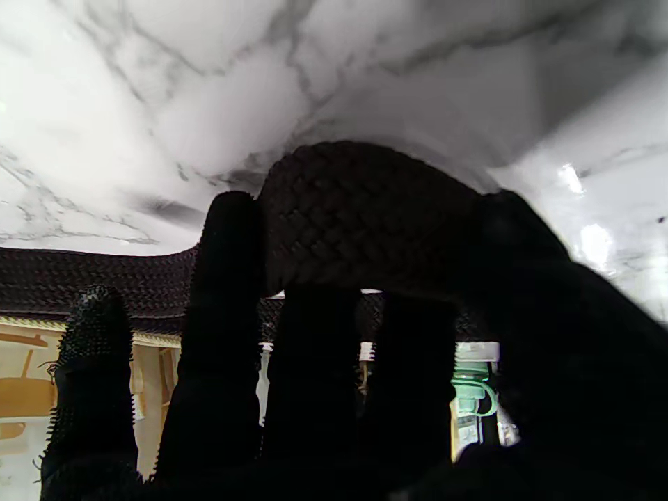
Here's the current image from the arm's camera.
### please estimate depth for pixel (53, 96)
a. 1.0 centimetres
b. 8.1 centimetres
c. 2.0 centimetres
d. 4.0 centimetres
b

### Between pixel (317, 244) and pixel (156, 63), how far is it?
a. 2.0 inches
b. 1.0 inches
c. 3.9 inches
a

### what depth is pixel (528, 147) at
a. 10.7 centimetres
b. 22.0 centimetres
a

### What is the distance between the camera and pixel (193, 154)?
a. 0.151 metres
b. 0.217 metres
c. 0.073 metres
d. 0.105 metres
d

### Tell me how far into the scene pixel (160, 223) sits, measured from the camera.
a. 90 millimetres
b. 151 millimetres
b

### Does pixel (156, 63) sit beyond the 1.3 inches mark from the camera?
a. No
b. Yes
b

